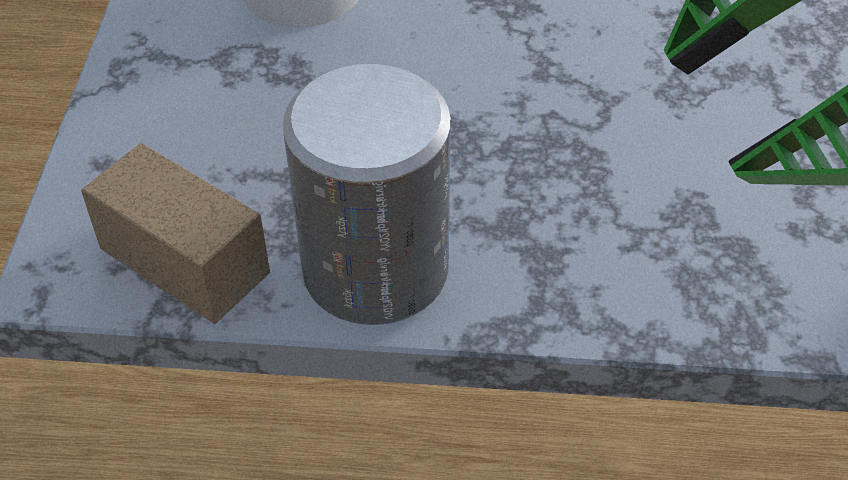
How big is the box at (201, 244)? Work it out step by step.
Real size ~ 9.4 cm
Endpoints: (98, 177), (258, 282)
Apparent size = sqrt((258 - 98)**2 + (282 - 177)**2) = 191 px
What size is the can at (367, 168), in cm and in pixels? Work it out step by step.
Real size ~ 12.6 cm
Endpoints: (367, 64), (367, 324)
Apparent size = 324 - 64 = 260 px
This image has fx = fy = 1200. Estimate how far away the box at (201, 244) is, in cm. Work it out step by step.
Distance from the camera = focal length * real size / apparent size = 1200 * 9.4 / 191 = 59.1 cm
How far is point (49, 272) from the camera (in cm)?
61.4
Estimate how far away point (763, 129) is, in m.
0.677
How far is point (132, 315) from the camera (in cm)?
59.6
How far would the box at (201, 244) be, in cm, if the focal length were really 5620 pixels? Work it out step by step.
Distance from the camera = focal length * real size / apparent size = 5620 * 9.4 / 191 = 276.6 cm
